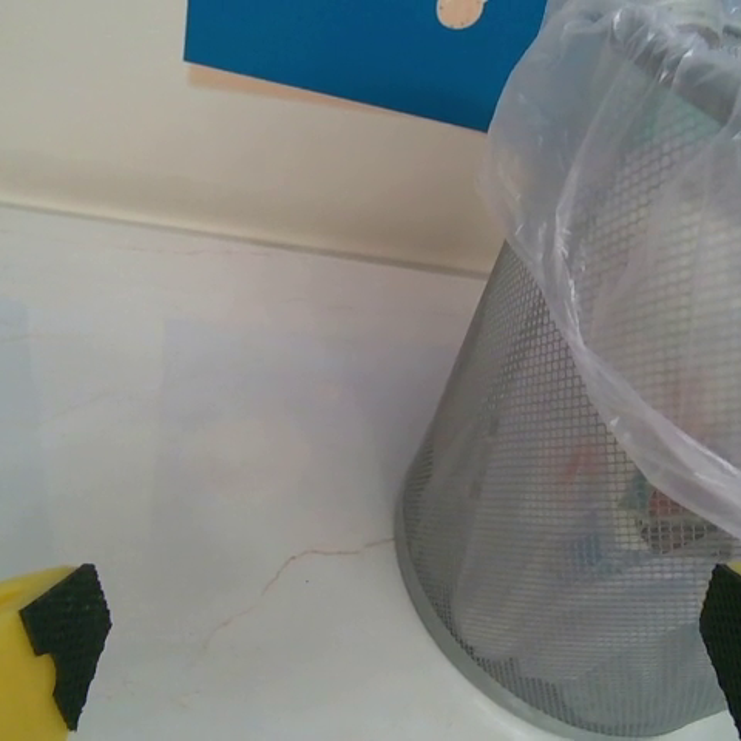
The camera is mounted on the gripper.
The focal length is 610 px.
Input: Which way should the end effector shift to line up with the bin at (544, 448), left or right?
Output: Right.
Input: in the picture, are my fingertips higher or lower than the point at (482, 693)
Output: Higher.
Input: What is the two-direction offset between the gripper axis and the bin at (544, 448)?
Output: 56 millimetres right / 54 millimetres down.
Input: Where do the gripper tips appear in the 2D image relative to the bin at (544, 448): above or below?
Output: Below.
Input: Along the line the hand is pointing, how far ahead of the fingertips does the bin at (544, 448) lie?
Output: 125 millimetres.
